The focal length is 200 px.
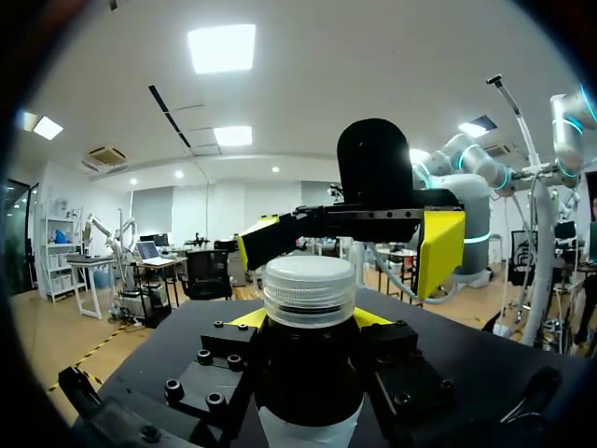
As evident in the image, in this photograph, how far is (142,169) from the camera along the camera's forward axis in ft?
8.49

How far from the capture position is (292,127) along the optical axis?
2427 millimetres

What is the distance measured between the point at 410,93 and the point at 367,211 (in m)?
2.33

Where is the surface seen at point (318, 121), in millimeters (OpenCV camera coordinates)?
(174, -1424, 2307)

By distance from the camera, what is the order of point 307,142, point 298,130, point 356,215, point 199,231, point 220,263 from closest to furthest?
1. point 356,215
2. point 220,263
3. point 298,130
4. point 307,142
5. point 199,231

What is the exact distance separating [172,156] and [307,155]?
2.40 metres

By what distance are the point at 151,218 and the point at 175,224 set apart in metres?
0.73

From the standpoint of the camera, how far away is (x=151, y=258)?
1.68 metres

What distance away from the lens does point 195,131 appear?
6.886 ft

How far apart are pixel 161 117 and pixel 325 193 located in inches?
145.91

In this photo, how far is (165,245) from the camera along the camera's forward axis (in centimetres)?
370.9

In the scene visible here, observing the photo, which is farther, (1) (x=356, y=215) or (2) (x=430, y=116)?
(2) (x=430, y=116)

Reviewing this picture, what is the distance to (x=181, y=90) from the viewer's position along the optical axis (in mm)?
1268

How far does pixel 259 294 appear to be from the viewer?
10.139 feet

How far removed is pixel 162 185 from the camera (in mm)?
3608

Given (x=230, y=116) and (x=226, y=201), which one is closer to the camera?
(x=230, y=116)

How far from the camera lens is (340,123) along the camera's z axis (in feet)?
7.76

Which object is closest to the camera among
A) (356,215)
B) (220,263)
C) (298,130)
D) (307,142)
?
(356,215)

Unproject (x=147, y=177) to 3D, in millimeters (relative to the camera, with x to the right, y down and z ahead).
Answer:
(-3226, -1086, 3000)

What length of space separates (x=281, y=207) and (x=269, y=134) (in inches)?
78.73

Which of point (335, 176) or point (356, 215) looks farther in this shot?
point (335, 176)

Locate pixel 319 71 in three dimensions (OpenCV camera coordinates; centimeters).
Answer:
(13.0, -145.8, 137.5)

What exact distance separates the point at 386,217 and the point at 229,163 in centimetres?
351.7
